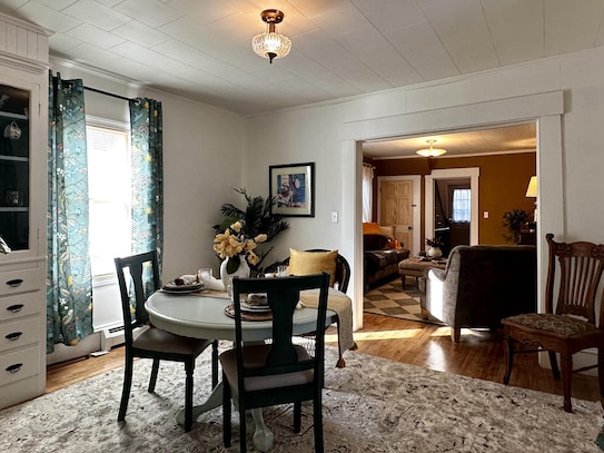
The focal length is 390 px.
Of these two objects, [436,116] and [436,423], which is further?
[436,116]

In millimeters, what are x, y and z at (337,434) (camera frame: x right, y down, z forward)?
(201, 1188, 2224)

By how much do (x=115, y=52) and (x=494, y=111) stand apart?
320 cm

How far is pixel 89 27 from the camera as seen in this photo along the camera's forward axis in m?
2.67

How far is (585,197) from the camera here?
3.15 metres

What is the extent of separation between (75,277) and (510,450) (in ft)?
10.8

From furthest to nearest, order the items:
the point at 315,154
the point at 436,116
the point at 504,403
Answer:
the point at 315,154, the point at 436,116, the point at 504,403

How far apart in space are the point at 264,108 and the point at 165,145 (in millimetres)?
1317

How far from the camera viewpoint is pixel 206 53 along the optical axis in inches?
123

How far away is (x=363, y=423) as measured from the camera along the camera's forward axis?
92.5 inches

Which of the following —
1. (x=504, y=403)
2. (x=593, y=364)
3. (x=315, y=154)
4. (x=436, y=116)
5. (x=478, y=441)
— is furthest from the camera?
(x=315, y=154)

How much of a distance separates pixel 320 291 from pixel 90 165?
110 inches

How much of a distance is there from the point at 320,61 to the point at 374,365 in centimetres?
255

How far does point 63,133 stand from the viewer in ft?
10.4

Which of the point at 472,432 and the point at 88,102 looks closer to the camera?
the point at 472,432

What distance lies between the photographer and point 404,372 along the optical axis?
3.12 metres

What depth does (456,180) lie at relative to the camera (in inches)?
410

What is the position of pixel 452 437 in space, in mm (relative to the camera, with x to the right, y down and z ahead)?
(842, 1190, 2210)

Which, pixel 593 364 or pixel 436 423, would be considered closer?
pixel 436 423

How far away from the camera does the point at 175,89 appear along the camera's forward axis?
4029 millimetres

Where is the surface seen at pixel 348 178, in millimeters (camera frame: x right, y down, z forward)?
(506, -521, 4342)

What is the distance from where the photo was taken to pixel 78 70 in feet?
11.1

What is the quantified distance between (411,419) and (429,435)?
19 centimetres
